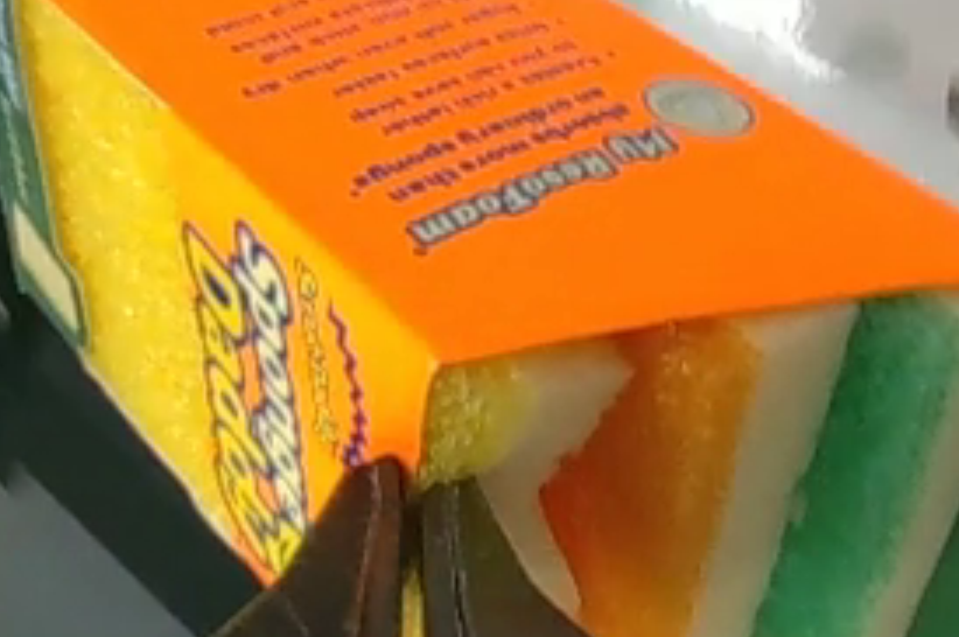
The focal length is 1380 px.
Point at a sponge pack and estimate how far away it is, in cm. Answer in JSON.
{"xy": [365, 190], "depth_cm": 14.6}
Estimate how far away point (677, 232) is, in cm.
14.3
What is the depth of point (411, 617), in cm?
9.8
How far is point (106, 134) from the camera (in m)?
0.17
